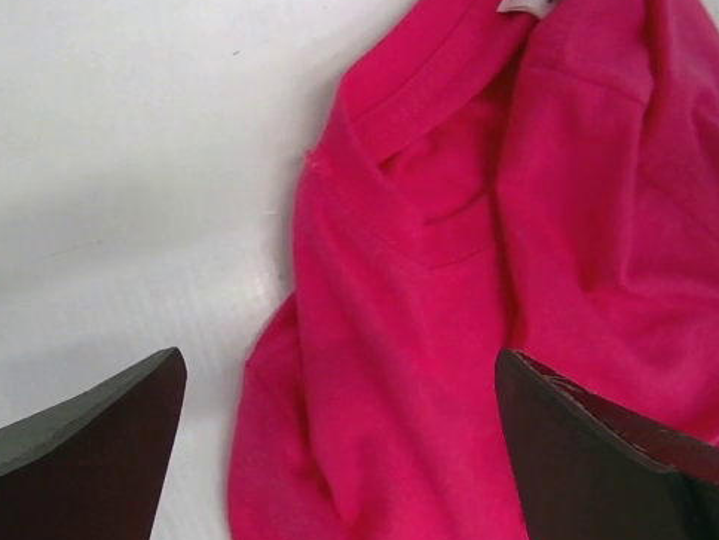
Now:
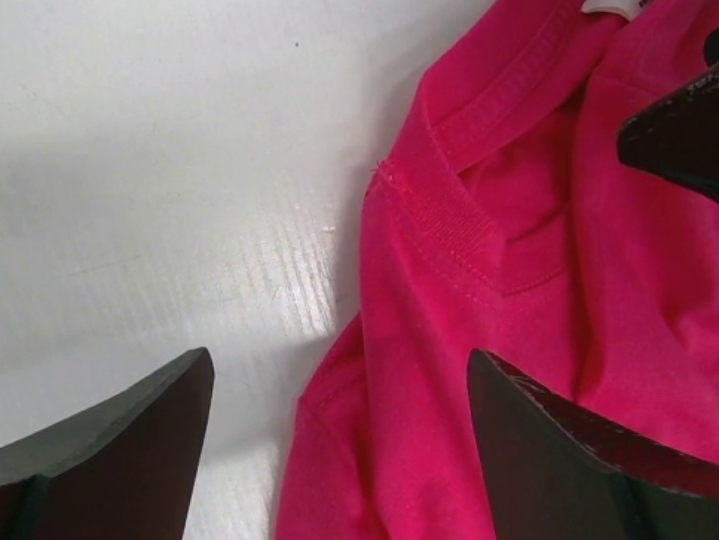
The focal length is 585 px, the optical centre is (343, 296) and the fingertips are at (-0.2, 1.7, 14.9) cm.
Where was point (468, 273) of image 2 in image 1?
[393, 249]
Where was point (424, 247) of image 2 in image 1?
[347, 227]
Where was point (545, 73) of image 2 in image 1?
[462, 68]
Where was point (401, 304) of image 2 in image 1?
[331, 278]
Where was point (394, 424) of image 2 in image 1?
[328, 383]
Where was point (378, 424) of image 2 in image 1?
[313, 383]
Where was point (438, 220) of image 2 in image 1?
[360, 203]
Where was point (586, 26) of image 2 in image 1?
[501, 23]
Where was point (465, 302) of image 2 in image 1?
[391, 276]
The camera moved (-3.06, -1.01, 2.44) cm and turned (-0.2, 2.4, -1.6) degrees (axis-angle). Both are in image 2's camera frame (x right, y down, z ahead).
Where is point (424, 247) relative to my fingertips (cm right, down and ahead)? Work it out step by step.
Match in image 1: (347, 227)
Lens distortion: small
Without the rotation = (347, 227) rotated by (0.2, -2.4, 1.6) degrees = (324, 225)
Disparity in x = 324 - 424 = -100 px
Pixels from centre = 324 - 343 = -19 px
Depth = (focal length * move right - pixels from centre * move ahead) / disparity = (585 * (-3.06) - (-19) * 2.44) / (-100) = (-1790.1 - (-46.36)) / (-100) = -1743.74 / (-100) = 17.4 cm
Right of the camera = (x - centre x) * depth / focal length = (424 - 343) * 17.4 / 585 = 2.4 cm
Down from the camera = (y - centre y) * depth / focal length = (247 - 296) * 17.4 / 585 = -1.5 cm
Offset = (right, down, depth) - fingertips = (2.4, -1.5, 17.4) - (-0.2, 1.7, 14.9) = (2.6, -3.2, 2.5) cm
Between the fingers? no
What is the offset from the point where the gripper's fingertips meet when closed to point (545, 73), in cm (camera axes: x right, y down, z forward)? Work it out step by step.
Match in image 1: (462, 68)
Lens distortion: small
Without the rotation = (462, 68) rotated by (0.2, -2.4, 1.6) degrees = (443, 70)
Disparity in x = 443 - 545 = -102 px
Pixels from centre = 443 - 343 = 100 px
Depth = (focal length * move right - pixels from centre * move ahead) / disparity = (585 * (-3.06) - 100 * 2.44) / (-102) = (-1790.1 - 244) / (-102) = -2034.1 / (-102) = 19.9 cm
Right of the camera = (x - centre x) * depth / focal length = (545 - 343) * 19.9 / 585 = 6.9 cm
Down from the camera = (y - centre y) * depth / focal length = (73 - 296) * 19.9 / 585 = -7.6 cm
Offset = (right, down, depth) - fingertips = (6.9, -7.6, 19.9) - (-0.2, 1.7, 14.9) = (7.1, -9.3, 5.0) cm
Between the fingers? no
